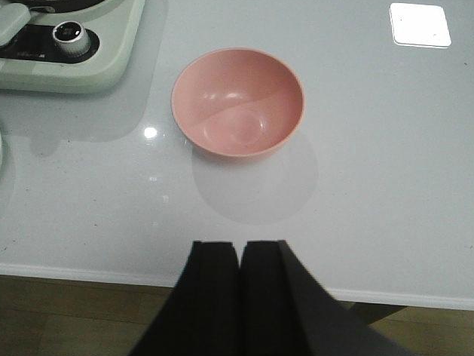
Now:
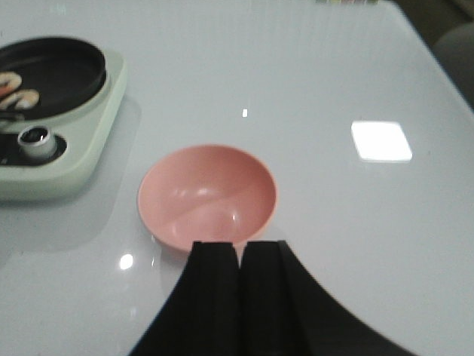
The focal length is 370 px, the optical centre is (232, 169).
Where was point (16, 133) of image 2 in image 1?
[49, 25]
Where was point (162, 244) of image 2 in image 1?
[193, 144]
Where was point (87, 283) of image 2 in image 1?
[128, 172]
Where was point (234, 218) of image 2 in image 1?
[261, 122]
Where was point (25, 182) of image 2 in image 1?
[66, 78]
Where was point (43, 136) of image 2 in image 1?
[77, 33]
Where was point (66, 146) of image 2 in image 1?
[99, 43]
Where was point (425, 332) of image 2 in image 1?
[420, 232]
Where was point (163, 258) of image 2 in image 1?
[194, 154]
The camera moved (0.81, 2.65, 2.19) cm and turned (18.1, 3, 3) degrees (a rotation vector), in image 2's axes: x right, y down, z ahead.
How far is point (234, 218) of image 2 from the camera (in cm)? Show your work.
Match in image 1: (261, 122)
Lens distortion: small
With the camera's turn undone = (261, 122) rotated by (-18.1, -3, -3) degrees = (242, 239)
Shift in y = 239 − 218 = 21 px
Pixels from centre = 239 − 169 = 70 px
Depth = (focal length × move down − pixels from centre × move ahead) ÷ shift = (370 × 2.65 − 70 × 2.19) ÷ 21 = (980.5 − 153.3) ÷ 21 = 827.2 ÷ 21 = 39.4 cm
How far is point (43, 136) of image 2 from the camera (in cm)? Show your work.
Match in image 1: (77, 33)
Lens distortion: small
With the camera's turn undone = (77, 33) rotated by (-18.1, -3, -3) degrees = (60, 162)
Shift in y = 162 − 136 = 26 px
Pixels from centre = 162 − 169 = -7 px
Depth = (focal length × move down − pixels from centre × move ahead) ÷ shift = (370 × 2.65 − (-7) × 2.19) ÷ 26 = (980.5 − (-15.33)) ÷ 26 = 995.83 ÷ 26 = 38.3 cm
